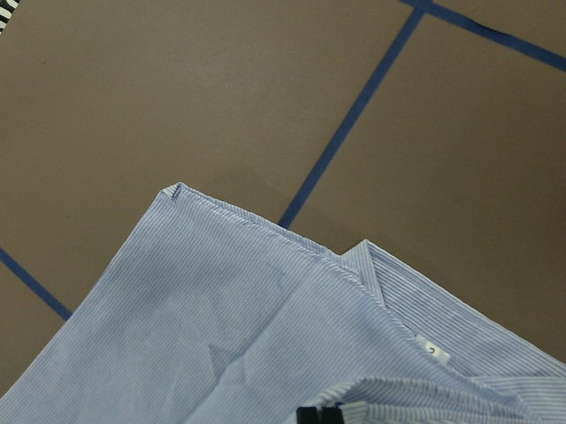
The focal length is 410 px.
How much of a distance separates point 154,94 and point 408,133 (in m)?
0.24

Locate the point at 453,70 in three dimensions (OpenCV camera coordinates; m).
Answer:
(0.132, -0.110, 0.320)

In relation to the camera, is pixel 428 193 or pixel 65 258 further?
pixel 65 258

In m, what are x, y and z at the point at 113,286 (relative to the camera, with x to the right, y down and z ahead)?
(-0.150, 0.067, 0.361)

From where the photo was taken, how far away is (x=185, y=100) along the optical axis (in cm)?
37.7

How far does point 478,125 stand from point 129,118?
1.008 feet

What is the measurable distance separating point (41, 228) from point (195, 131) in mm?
183

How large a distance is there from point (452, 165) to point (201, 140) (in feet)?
0.69

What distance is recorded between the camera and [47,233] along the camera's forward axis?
396 millimetres

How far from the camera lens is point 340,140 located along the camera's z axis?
13.08 inches

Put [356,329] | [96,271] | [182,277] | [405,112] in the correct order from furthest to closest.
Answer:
[96,271], [182,277], [405,112], [356,329]

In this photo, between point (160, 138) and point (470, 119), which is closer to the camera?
point (470, 119)

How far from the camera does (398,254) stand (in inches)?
12.07

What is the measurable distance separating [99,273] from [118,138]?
12.8 cm

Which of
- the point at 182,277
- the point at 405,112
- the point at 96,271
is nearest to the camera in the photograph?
the point at 405,112

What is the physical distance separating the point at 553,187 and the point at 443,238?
0.272 ft

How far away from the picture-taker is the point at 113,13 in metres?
0.42

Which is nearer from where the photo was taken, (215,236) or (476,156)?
(476,156)

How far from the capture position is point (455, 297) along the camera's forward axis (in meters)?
0.29

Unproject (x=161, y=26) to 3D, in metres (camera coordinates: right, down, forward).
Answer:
(-0.120, -0.180, 0.399)

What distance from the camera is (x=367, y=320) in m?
0.29

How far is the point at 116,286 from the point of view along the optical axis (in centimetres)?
36.1

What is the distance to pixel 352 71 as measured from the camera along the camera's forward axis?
0.34 metres
